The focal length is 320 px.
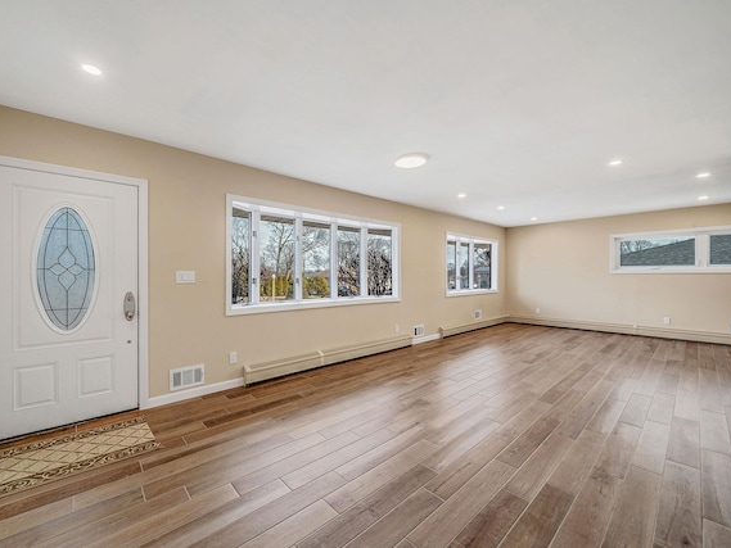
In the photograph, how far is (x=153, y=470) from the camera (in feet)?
6.76

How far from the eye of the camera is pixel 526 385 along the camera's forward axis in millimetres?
3586

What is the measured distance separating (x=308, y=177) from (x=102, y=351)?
2.81 metres

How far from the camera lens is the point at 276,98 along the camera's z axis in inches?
89.6

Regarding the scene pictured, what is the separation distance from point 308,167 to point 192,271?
1720 mm

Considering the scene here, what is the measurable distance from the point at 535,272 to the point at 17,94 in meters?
8.71

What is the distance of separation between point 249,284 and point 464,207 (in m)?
4.04

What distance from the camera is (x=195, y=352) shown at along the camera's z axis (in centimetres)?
328

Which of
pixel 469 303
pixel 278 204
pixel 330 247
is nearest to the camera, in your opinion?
pixel 278 204

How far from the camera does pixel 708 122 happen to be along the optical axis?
2601 mm

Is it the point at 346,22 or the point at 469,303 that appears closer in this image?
the point at 346,22

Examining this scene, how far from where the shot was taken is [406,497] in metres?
1.80

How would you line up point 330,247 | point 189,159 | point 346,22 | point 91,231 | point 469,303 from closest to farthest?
point 346,22 → point 91,231 → point 189,159 → point 330,247 → point 469,303

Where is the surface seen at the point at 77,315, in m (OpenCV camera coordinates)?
(-2.46, 0.35, 2.70)

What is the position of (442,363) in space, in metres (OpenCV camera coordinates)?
(1.09, 1.27, 4.45)

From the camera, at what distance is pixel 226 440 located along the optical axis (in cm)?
242

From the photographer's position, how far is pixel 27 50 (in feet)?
5.95

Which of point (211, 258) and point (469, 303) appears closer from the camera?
point (211, 258)

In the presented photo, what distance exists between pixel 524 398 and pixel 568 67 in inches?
113

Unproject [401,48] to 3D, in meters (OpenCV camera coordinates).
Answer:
(0.20, -1.26, 1.76)

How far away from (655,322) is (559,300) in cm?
170

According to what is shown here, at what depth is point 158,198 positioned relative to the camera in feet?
10.1
